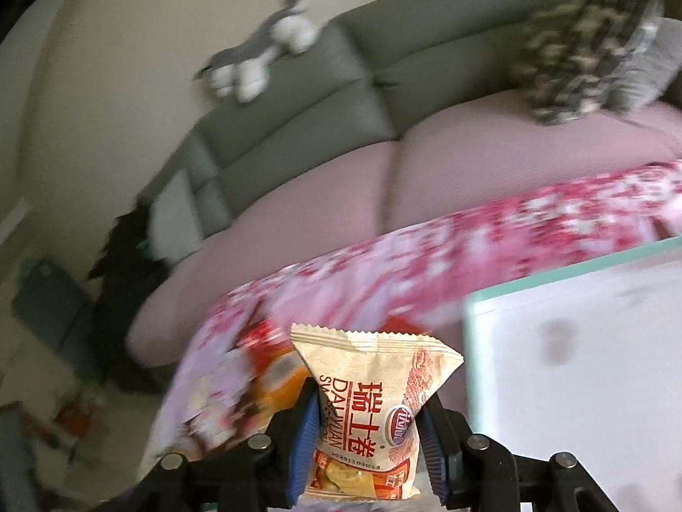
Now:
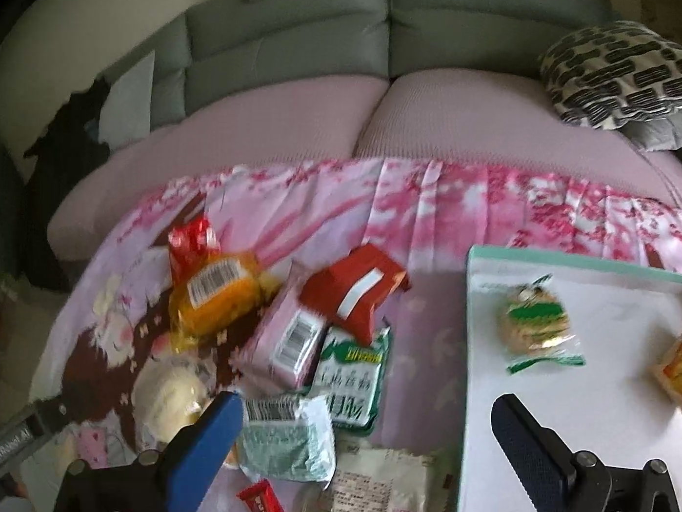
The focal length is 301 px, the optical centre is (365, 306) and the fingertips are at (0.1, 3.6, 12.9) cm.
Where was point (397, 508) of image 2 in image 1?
out of view
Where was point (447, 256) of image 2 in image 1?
[464, 305]
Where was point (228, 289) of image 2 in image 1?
[297, 372]
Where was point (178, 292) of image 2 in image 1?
[260, 381]
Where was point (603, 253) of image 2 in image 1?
[608, 247]
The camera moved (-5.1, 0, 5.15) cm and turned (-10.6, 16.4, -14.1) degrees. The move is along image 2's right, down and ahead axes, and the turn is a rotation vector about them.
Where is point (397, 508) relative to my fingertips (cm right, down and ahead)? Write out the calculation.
Same point in image 1: out of view, so can't triangulate
Estimated depth ≈ 13.6 cm
Right of the camera ≈ 1.8 cm
Down from the camera ≈ 11.0 cm
From the fingertips = (right, down, depth) - fingertips = (1.8, 11.0, 13.6) - (0.1, 3.6, 12.9) = (1.7, 7.4, 0.7) cm
Would the fingertips close on that exact spot? no
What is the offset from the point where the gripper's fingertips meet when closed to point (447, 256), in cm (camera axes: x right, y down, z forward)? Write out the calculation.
Same point in image 1: (464, 305)
Lens distortion: small
Corrected for the turn = (464, 305) rotated by (10.6, -16.4, 14.1) degrees = (380, 263)
Disparity in x = 380 - 447 = -67 px
Pixels from centre = 380 - 365 = 15 px
Depth = (focal length · move right - pixels from centre · move ahead) / disparity = (301 · (-5.1) - 15 · 5.15) / (-67) = (-1535.1 - 77.25) / (-67) = -1612.35 / (-67) = 24.1 cm
Right of the camera ≈ 6.8 cm
Down from the camera ≈ -4.2 cm
From the fingertips = (right, down, depth) - fingertips = (6.8, -4.2, 24.1) - (0.1, 3.6, 12.9) = (6.7, -7.8, 11.2) cm
Would the fingertips close on that exact spot? no
